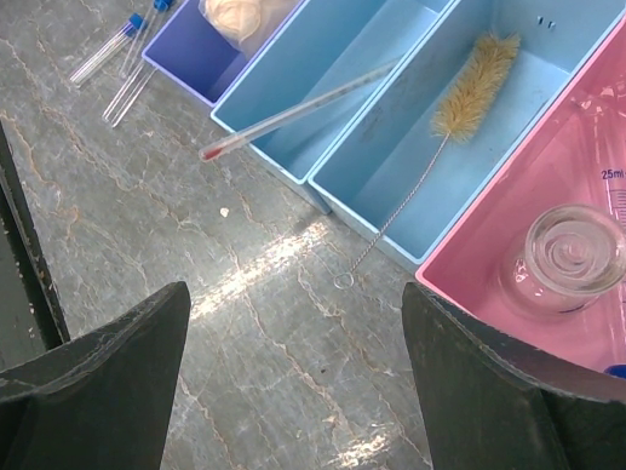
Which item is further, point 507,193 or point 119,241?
point 119,241

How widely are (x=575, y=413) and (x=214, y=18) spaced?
0.302 m

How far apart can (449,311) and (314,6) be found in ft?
0.751

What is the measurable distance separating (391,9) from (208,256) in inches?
8.65

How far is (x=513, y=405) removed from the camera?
2.94 inches

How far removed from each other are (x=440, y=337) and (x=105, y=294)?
30.1cm

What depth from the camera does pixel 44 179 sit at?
391mm

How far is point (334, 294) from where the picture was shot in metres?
0.306

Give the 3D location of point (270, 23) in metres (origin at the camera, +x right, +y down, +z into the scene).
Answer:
(-0.028, -0.137, 0.305)

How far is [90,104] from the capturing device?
1.305 feet

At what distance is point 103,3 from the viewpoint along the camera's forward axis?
0.423 metres

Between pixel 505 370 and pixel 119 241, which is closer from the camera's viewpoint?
pixel 505 370

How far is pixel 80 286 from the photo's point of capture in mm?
357

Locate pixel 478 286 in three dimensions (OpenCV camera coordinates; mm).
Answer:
(98, 30, 281)

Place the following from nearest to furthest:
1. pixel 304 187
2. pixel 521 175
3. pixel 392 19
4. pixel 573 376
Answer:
pixel 573 376 < pixel 304 187 < pixel 521 175 < pixel 392 19

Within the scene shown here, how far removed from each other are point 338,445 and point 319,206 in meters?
0.145

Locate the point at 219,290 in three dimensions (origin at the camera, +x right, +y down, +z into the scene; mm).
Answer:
(-65, 38, 327)

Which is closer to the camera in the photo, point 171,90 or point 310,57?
point 310,57

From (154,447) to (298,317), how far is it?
0.196 meters

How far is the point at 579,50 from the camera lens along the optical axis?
276 millimetres

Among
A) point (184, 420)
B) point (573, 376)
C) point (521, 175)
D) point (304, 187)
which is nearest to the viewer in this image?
point (573, 376)

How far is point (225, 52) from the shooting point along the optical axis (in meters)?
0.352

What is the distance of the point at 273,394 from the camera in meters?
0.301
